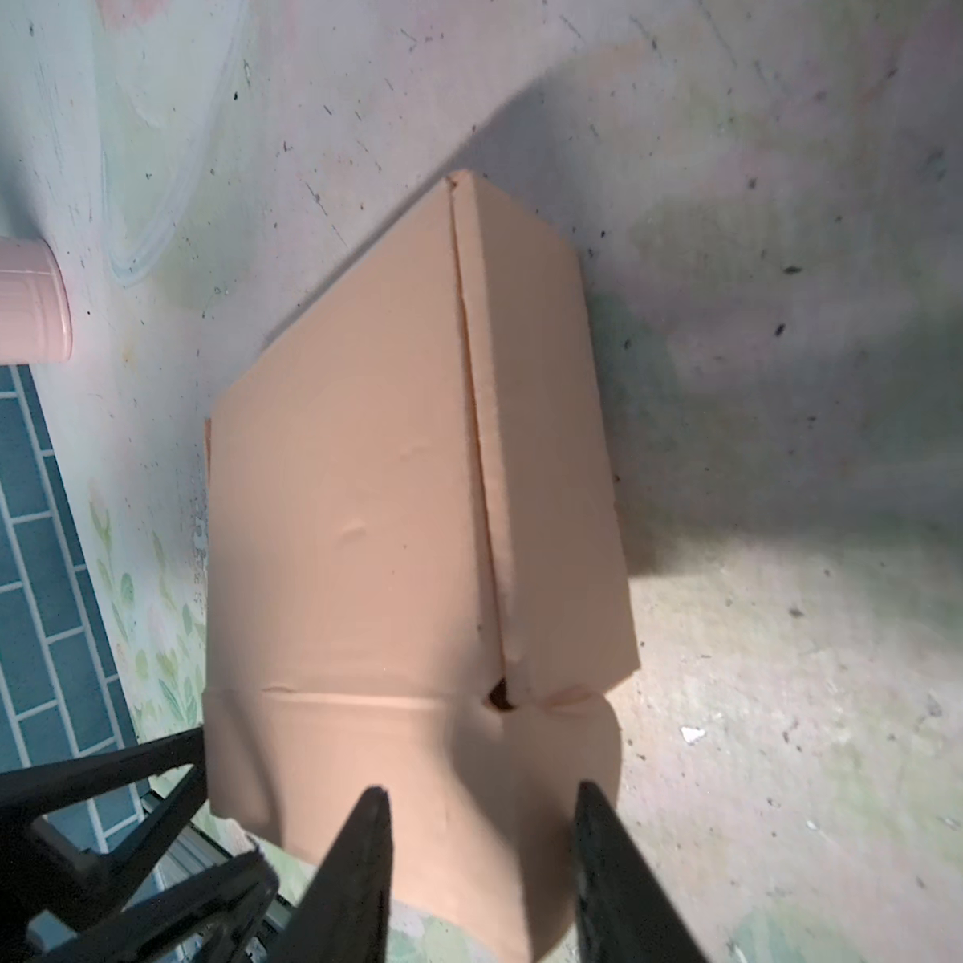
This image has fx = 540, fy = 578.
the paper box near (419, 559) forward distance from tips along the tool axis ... 3.2 cm
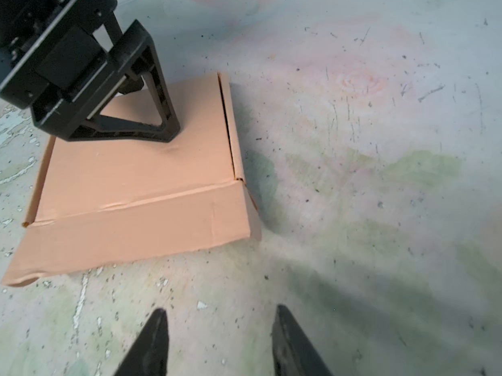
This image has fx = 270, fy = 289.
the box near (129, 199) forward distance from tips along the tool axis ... 8.7 cm
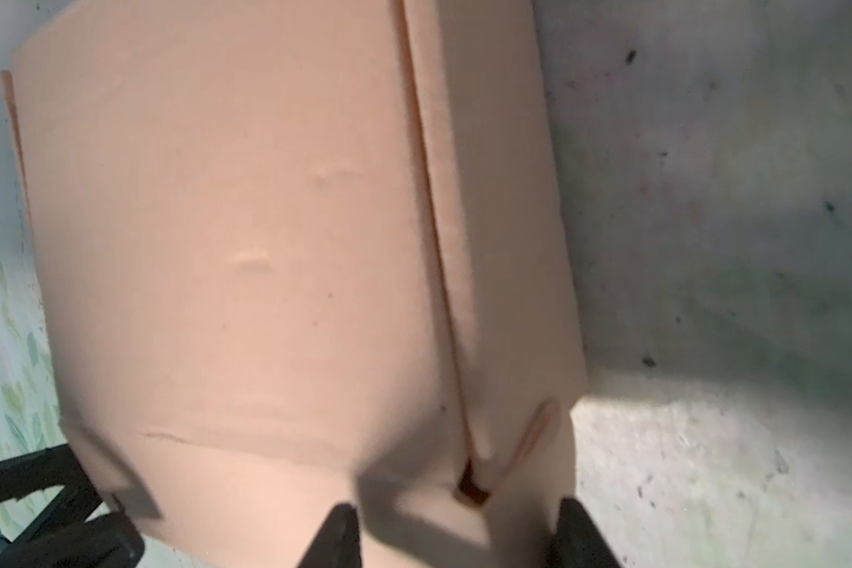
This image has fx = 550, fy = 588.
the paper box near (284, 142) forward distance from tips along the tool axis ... 2.9 cm
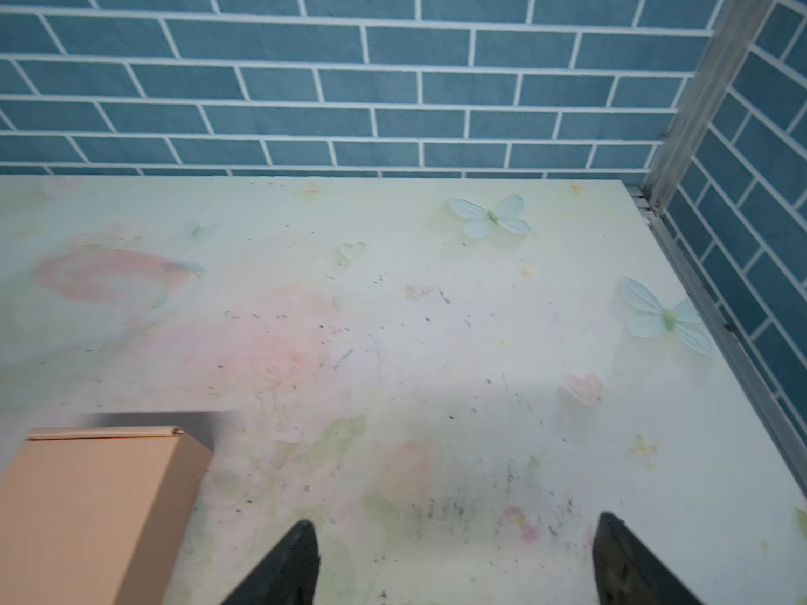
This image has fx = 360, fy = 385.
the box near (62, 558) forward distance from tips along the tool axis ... 6.8 cm
